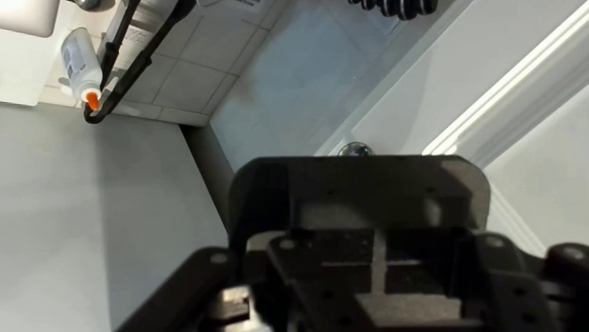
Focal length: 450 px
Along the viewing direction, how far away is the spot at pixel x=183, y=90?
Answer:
82.8 cm
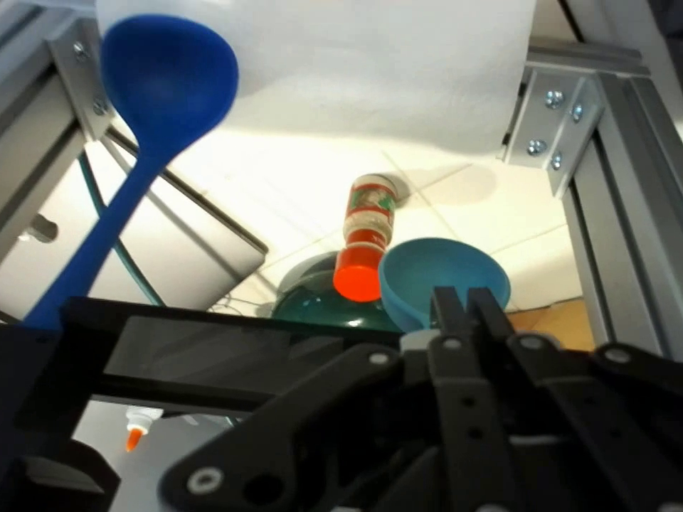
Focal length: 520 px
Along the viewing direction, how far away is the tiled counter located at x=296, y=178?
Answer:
49.4 cm
